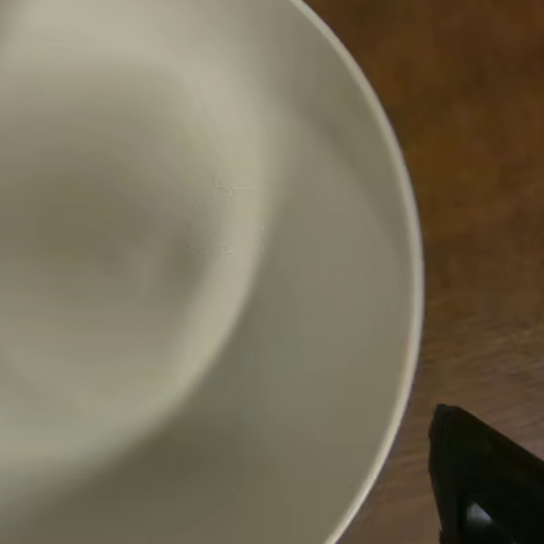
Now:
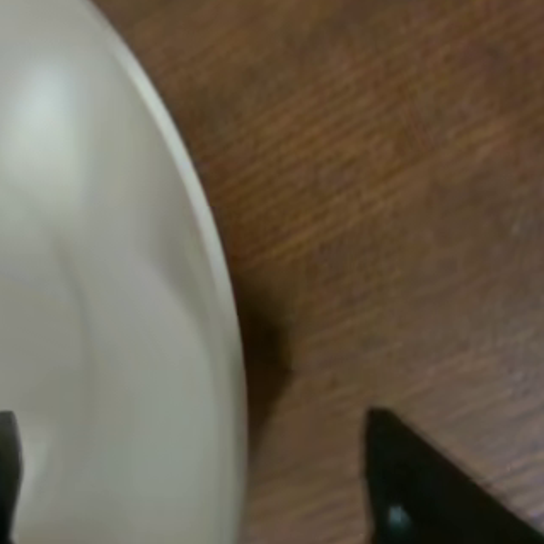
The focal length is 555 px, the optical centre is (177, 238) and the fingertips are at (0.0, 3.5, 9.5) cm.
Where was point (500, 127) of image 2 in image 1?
out of view
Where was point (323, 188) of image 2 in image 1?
[439, 199]
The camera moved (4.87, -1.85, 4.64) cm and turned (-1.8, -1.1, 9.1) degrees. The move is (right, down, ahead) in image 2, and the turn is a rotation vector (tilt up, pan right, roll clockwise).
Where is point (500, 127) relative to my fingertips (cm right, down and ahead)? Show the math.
Same point in image 1: out of view, so can't triangulate
Depth by eye ≈ 11.4 cm
Right of the camera = (x - centre x) · depth / focal length = (500 - 177) · 11.4 / 555 = 6.6 cm
Down from the camera = (y - centre y) · depth / focal length = (127 - 238) · 11.4 / 555 = -2.3 cm
Offset = (right, down, depth) - fingertips = (6.6, -2.3, 11.4) - (0.0, 3.5, 9.5) = (6.6, -5.8, 1.9) cm
If I closed now, would that point be between the fingertips? no
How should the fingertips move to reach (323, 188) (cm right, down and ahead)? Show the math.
Same point in image 1: (439, 199)
Lens distortion: small
Corrected for the turn = (439, 199) rotated by (1.8, 1.1, -9.1) degrees = (442, 139)
Shift in x = 442 - 323 = 119 px
Pixels from centre = 442 - 177 = 265 px
Depth = (focal length · move right - pixels from centre · move ahead) / shift = (555 · 4.87 - 265 · 4.64) / 119 = (2702.85 - 1229.6) / 119 = 1473.25 / 119 = 12.4 cm
Right of the camera = (x - centre x) · depth / focal length = (323 - 177) · 12.4 / 555 = 3.3 cm
Down from the camera = (y - centre y) · depth / focal length = (188 - 238) · 12.4 / 555 = -1.1 cm
Offset = (right, down, depth) - fingertips = (3.3, -1.1, 12.4) - (0.0, 3.5, 9.5) = (3.3, -4.6, 2.9) cm
If I closed now, would that point be between the fingertips? no
